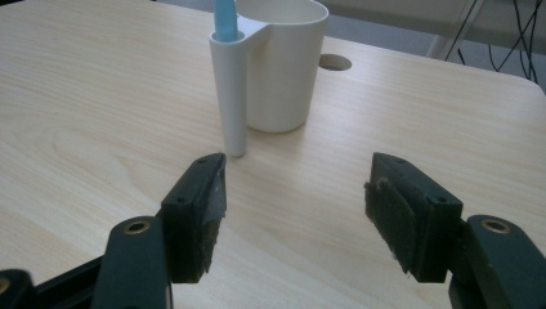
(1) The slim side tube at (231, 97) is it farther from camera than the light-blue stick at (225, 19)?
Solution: Yep.
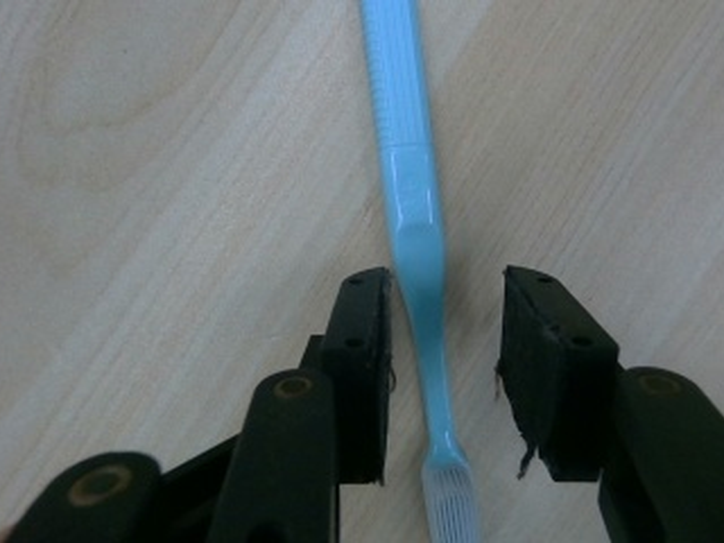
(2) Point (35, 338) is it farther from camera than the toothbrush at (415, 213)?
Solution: Yep.
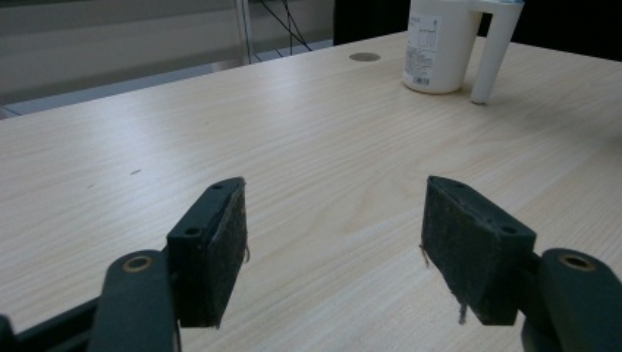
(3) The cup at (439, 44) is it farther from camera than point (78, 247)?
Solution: Yep.
